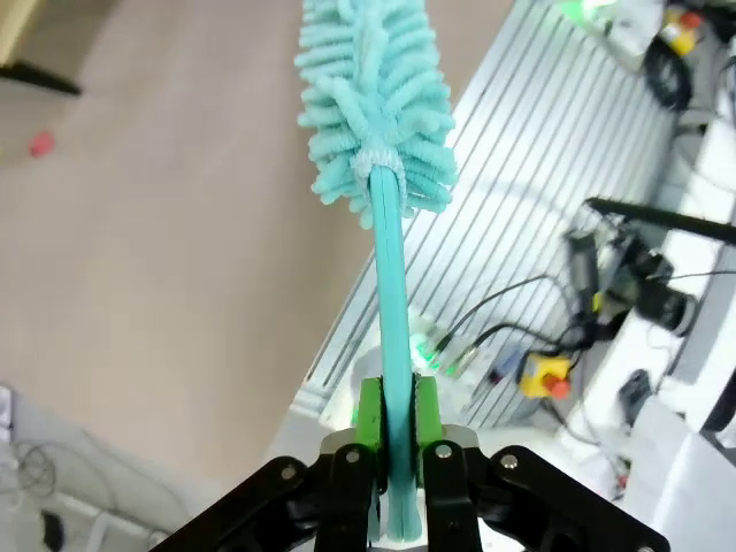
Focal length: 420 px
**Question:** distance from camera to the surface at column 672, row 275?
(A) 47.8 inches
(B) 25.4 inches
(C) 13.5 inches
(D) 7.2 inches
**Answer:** B

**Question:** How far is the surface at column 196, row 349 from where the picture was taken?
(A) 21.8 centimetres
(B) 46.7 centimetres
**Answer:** B

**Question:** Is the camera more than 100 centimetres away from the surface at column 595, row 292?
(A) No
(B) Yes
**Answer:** A

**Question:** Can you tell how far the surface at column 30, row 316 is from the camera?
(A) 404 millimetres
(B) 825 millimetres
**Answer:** A

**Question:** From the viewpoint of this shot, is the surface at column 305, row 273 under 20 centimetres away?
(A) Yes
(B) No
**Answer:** B

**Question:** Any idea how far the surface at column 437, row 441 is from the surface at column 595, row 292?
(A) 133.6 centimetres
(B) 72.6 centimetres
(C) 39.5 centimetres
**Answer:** B

